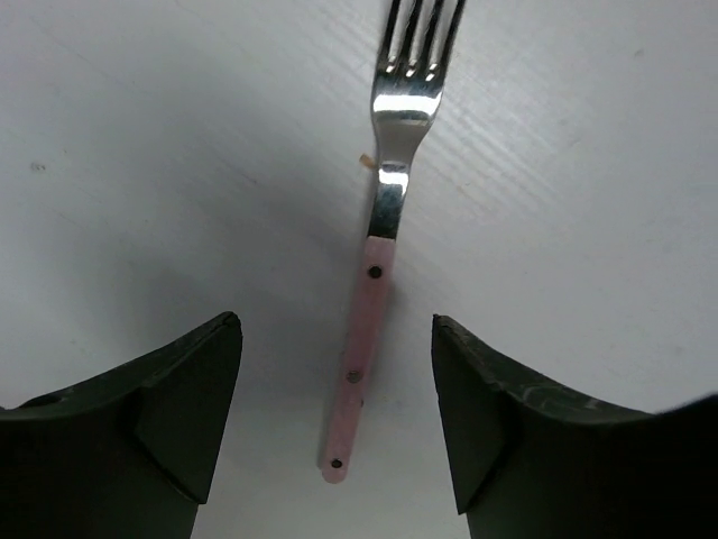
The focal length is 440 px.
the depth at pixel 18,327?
Estimated at 18.2 cm.

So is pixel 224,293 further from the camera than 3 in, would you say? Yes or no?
Yes

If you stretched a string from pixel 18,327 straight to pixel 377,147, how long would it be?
16.5 cm or so.

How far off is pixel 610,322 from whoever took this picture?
18.8 cm or so.

